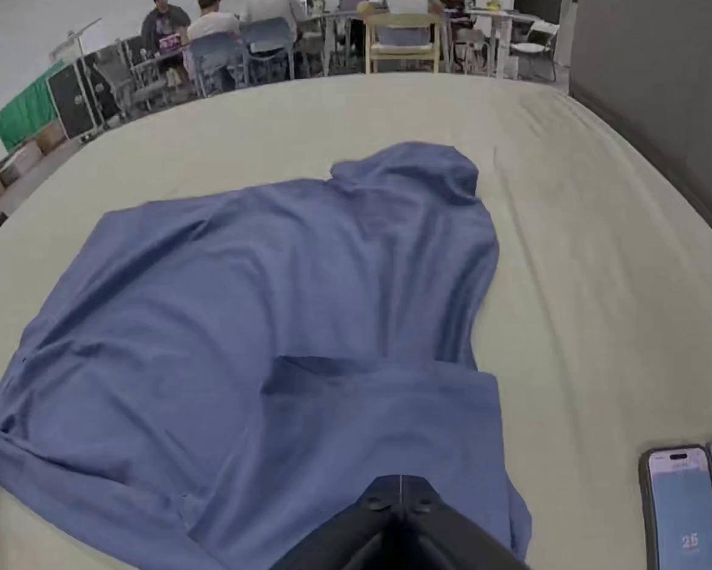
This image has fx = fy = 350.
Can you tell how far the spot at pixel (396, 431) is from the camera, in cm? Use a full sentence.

The camera sees the spot at pixel (396, 431) at a depth of 23 centimeters.

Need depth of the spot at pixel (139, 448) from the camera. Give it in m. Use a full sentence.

From the lens, the spot at pixel (139, 448) is about 0.24 meters away.

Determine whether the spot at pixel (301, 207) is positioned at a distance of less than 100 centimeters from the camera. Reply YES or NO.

YES

